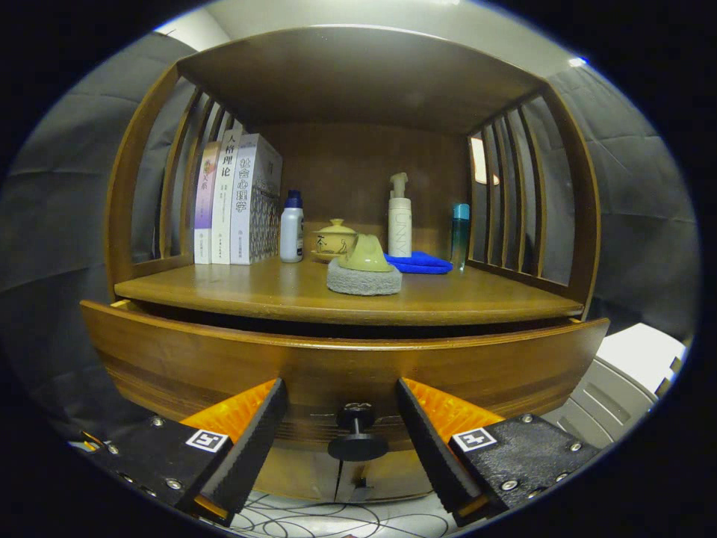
Question: Tell me which of the point at x=166, y=127 and the yellow-green handle seen at x=364, y=263 is more distant from the lens.
Answer: the point at x=166, y=127

Question: Next, the distance between the yellow-green handle seen at x=364, y=263 and the blue cloth seen at x=419, y=261.
Answer: 162mm

Question: Is it the point at x=400, y=306 or the lidded tea bowl seen at x=334, y=239 that's closer to the camera?
Answer: the point at x=400, y=306

Question: Who is nearer to the camera, the countertop seen at x=229, y=288 or the blue cloth seen at x=419, y=261?
Answer: the countertop

Question: Which one is deeper in the image, the teal bottle seen at x=460, y=231 or the point at x=280, y=374?
Answer: the teal bottle seen at x=460, y=231

Question: the depth at the blue cap seen at x=294, y=199?
Answer: 388mm

Question: Can you tell if the pump bottle seen at x=399, y=220 is more than 750mm away from the camera? Reply YES or NO.
Answer: NO

